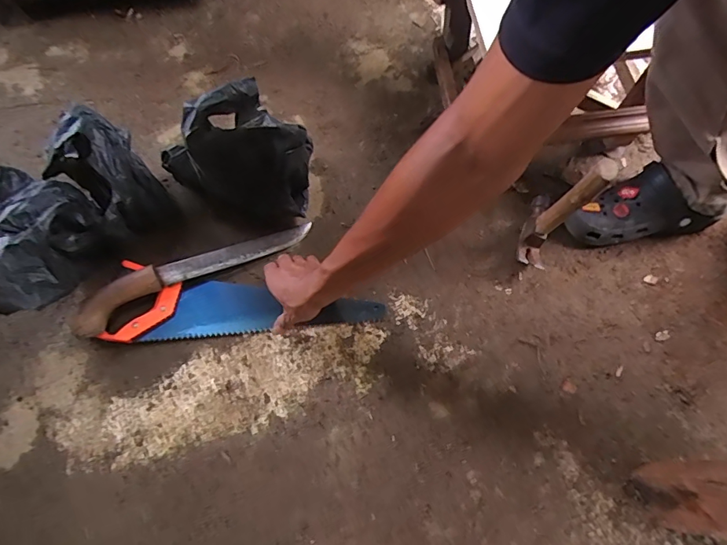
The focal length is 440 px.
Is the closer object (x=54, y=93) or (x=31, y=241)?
(x=31, y=241)

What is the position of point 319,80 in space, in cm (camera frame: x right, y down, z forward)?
(-8.1, -35.3, 81.6)

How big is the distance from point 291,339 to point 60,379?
330 millimetres

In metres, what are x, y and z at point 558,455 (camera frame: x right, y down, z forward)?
(0.247, 0.232, 0.562)

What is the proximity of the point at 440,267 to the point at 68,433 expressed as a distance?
569 millimetres

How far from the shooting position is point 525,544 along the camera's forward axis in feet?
1.74

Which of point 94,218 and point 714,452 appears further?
point 94,218

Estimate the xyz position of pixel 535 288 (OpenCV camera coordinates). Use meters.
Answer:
(0.257, 0.025, 0.663)

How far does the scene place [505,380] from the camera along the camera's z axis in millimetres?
602

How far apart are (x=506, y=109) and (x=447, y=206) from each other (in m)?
0.10

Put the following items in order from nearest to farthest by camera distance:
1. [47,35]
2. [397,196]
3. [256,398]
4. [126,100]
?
[397,196]
[256,398]
[126,100]
[47,35]

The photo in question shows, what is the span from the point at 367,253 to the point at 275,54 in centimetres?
59.6

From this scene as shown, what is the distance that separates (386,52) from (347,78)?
0.09 metres

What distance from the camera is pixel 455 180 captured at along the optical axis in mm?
351

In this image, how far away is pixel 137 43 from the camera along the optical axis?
85.5 cm

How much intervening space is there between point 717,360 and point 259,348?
0.63 meters

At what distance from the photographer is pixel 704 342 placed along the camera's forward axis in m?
0.61

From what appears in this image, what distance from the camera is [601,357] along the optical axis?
61.4cm

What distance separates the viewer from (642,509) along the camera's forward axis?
0.54 meters

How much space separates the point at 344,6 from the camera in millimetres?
876

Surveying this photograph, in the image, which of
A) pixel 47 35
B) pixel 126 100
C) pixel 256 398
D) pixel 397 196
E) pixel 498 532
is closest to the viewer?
pixel 397 196

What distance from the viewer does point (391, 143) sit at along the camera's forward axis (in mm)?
748

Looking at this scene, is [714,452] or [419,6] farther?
[419,6]
